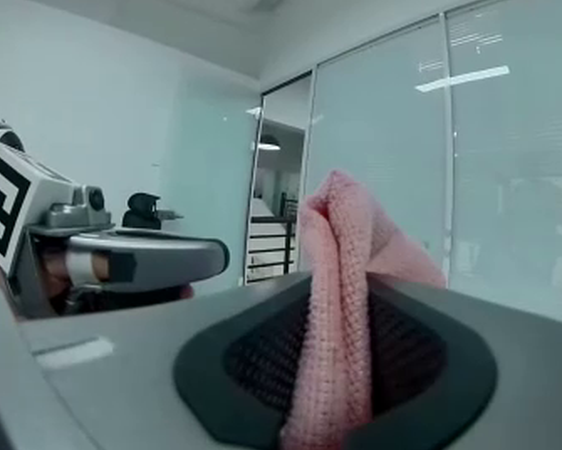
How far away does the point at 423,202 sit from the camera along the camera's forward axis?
113.5 cm

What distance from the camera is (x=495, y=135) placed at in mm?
794

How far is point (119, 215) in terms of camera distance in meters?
2.189

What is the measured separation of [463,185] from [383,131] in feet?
1.900

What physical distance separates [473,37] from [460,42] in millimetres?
78

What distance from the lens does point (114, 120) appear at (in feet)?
6.579

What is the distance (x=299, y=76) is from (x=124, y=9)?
73.91 inches

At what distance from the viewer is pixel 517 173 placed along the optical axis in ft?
2.439

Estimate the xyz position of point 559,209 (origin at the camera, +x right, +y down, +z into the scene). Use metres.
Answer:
(1.038, 0.026, 0.622)

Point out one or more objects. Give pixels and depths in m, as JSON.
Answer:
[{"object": "cloth", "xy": [336, 296], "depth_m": 0.102}]

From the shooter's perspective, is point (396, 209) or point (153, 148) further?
point (153, 148)

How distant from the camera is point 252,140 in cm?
268.5

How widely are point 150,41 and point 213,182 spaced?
151.6 cm

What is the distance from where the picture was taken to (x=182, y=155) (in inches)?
92.59

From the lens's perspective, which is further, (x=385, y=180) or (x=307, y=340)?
(x=385, y=180)

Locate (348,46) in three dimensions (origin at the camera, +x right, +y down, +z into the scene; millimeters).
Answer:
(448, -1289, 1483)

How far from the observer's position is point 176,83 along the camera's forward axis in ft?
7.164

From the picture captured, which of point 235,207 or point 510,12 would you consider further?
point 235,207
